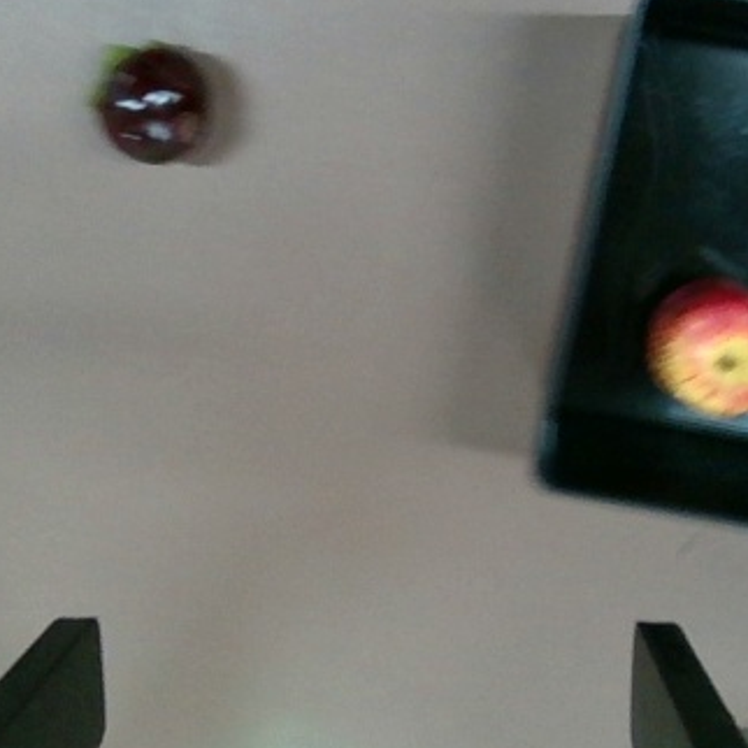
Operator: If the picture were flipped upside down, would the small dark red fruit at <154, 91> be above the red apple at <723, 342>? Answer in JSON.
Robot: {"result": "no"}
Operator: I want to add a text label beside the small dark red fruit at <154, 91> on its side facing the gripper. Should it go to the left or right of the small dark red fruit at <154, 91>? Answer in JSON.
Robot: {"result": "right"}
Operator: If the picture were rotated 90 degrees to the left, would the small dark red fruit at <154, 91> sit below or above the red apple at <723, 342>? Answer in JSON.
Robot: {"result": "below"}
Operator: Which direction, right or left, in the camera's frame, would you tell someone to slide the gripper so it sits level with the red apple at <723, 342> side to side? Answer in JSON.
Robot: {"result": "right"}
